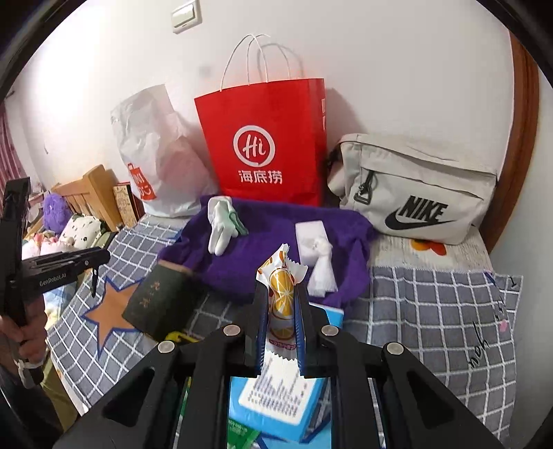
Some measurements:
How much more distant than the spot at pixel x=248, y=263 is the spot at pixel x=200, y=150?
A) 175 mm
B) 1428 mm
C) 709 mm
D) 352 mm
A)

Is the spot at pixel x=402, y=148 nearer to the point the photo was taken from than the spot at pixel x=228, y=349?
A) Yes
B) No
B)

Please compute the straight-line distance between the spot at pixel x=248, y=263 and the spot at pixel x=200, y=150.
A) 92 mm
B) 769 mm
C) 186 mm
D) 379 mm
D)

